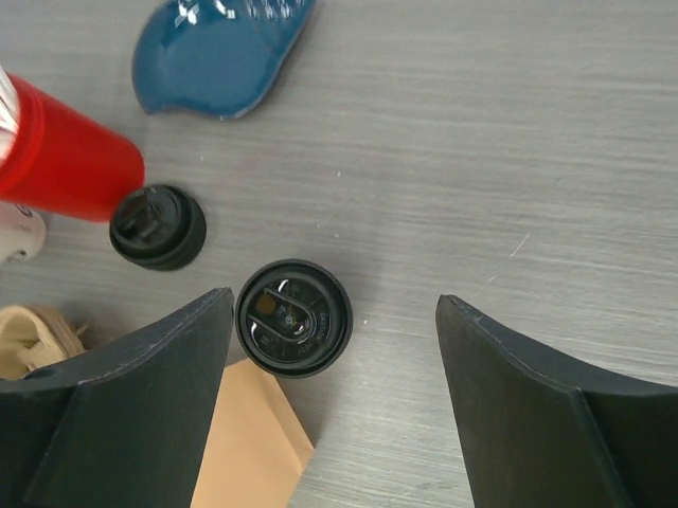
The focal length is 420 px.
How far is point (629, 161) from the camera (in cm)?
38.9
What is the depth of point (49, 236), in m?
0.473
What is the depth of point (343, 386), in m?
0.408
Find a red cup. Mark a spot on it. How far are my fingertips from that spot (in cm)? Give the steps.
Where the fingertips would meet: at (332, 303), depth ~ 14.9 cm
Red cup: at (67, 166), depth ~ 36.4 cm
Ahead = object depth - fingertip depth = 36.4 - 14.9 = 21.5 cm
Right of the fingertips ~ -23.9 cm
Down from the fingertips ~ -9.5 cm
Total distance = sqrt(ahead**2 + right**2 + down**2) = sqrt(21.5**2 + (-23.9)**2 + (-9.5)**2) = 33.5 cm
